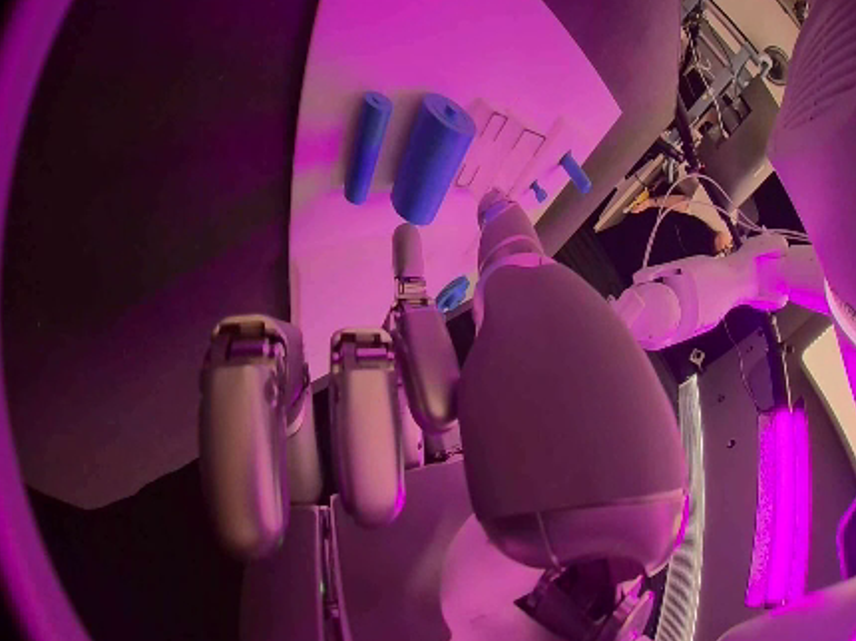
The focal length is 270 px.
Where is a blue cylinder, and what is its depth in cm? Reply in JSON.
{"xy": [442, 134], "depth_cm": 12.2}
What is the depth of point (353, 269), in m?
0.208
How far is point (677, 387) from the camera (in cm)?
247.7
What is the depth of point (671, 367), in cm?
249.1
